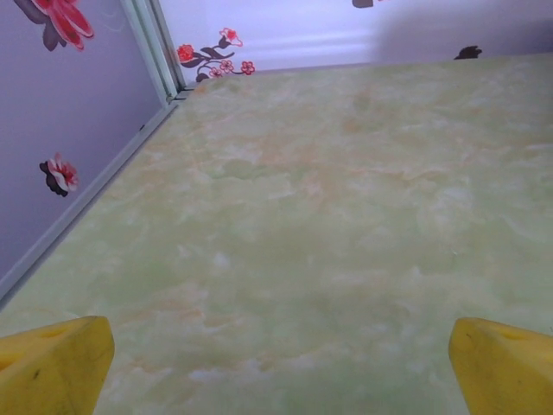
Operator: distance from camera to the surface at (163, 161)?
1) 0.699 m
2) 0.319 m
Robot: 2)
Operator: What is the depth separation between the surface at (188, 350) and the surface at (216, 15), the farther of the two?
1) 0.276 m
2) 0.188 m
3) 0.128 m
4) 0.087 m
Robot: 1)
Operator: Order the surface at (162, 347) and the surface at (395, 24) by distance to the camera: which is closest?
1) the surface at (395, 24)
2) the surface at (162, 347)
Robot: 2)
